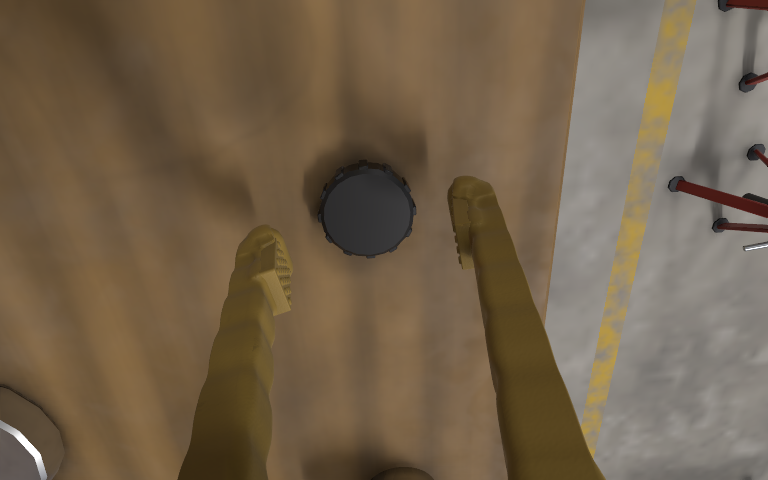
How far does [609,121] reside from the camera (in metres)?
1.092

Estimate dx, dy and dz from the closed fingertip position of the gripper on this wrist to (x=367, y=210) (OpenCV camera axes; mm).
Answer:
(-1, -9, 12)

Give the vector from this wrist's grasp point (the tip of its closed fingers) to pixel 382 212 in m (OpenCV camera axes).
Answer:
(0.006, -0.008, 0.013)

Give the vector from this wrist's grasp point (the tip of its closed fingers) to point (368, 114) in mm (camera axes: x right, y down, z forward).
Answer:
(0, -52, 10)

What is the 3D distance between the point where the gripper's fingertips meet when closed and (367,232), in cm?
1.7

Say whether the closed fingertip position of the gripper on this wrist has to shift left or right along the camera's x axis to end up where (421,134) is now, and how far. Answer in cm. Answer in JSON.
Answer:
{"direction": "right", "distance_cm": 2.4}

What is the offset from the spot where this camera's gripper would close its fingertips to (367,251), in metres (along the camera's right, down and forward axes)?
(-0.001, 0.010, 0.021)

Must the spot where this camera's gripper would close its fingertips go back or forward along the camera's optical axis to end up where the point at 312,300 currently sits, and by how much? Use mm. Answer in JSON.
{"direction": "forward", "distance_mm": 49}

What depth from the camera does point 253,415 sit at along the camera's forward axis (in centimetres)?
8.5

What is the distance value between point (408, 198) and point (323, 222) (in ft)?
0.134

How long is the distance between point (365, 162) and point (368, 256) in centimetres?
4.5

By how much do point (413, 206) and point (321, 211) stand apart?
43 millimetres

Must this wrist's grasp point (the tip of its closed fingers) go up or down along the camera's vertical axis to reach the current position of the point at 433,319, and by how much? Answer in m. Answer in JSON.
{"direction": "down", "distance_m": 0.050}

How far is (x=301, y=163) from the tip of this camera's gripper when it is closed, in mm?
48

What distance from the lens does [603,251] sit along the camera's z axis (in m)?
1.258

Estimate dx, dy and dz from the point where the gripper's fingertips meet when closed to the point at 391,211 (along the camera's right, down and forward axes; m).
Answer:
(0.010, -0.008, 0.013)

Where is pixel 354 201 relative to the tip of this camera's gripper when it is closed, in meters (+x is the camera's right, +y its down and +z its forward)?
(-0.006, -0.013, 0.010)

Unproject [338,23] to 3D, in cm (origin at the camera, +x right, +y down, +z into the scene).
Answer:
(-1.9, -9.0, 16.7)

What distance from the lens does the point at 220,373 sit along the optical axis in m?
0.096

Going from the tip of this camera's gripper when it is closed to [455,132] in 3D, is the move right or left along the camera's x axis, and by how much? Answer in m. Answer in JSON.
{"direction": "right", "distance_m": 0.040}
